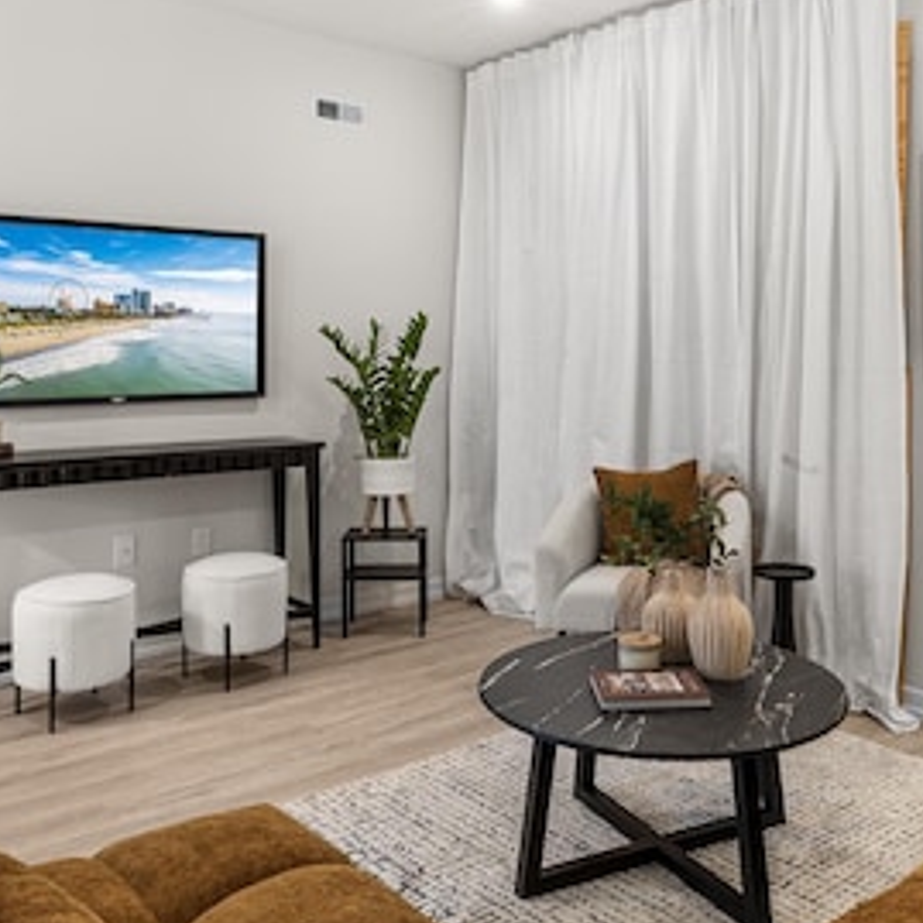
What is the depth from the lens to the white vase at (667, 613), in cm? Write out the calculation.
Edges: (680, 564), (666, 662)
Actual size across the line of sight ≈ 25.6 cm
Size in the image = √((680 − 666)² + (662 − 564)²) = 99 px
Focal length ≈ 1020 px
Distance = focal length × actual size ÷ size in the image = 1020 × 25.6 ÷ 99 = 263.8 cm
